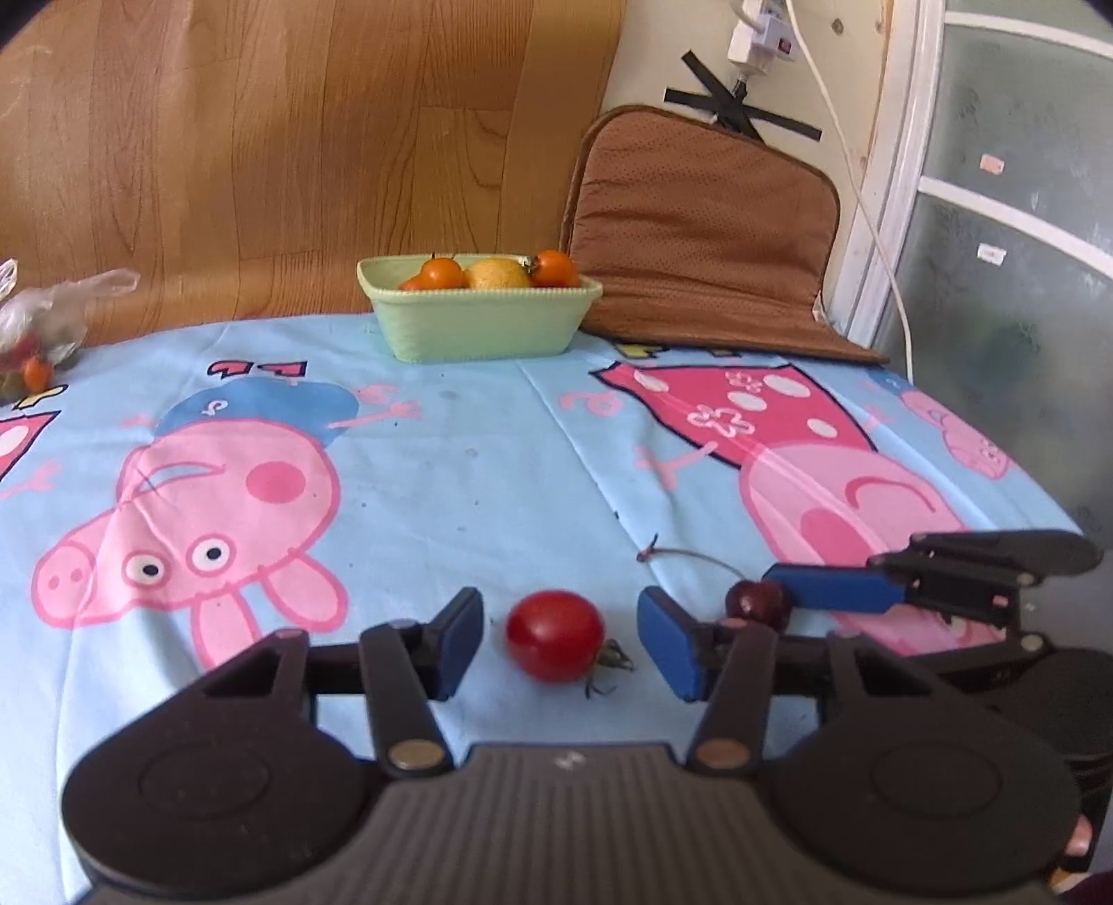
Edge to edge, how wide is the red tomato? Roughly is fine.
1 inch
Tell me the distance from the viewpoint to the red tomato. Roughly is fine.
6 inches
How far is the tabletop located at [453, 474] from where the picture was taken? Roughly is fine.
9 inches
